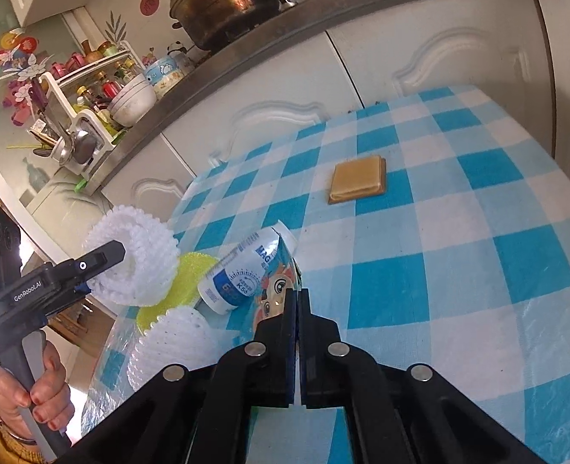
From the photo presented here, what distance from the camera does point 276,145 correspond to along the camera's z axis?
0.471 m

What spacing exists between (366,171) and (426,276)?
5.53 inches

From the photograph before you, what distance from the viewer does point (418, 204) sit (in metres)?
0.210

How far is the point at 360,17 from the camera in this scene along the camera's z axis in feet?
0.975

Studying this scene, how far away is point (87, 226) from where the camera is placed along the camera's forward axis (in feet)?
2.442

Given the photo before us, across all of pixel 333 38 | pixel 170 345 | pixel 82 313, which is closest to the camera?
pixel 170 345

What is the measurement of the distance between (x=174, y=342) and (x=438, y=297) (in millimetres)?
188

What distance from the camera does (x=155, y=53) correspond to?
0.836m

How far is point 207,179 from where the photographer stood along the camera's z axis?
1.789ft

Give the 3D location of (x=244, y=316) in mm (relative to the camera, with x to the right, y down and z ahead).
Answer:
(-36, 75, 224)

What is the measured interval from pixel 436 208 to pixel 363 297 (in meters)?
0.099

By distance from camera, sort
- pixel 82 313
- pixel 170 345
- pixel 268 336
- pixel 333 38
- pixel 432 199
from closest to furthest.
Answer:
pixel 268 336 < pixel 170 345 < pixel 432 199 < pixel 333 38 < pixel 82 313

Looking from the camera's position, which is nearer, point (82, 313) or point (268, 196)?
point (268, 196)

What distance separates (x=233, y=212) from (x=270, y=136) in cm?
21.0

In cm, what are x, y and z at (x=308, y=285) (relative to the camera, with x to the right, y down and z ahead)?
(1.9, 4.4, 21.4)

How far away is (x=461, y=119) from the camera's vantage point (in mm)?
256

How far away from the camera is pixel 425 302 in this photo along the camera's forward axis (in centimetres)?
15.1

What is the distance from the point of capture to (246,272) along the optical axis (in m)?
0.213

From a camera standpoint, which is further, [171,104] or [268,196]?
[171,104]

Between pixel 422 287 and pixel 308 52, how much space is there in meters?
0.397

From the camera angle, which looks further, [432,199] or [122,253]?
[432,199]

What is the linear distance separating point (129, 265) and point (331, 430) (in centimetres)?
18.3

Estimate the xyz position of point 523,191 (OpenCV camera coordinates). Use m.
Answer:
(0.201, -0.035, 0.152)
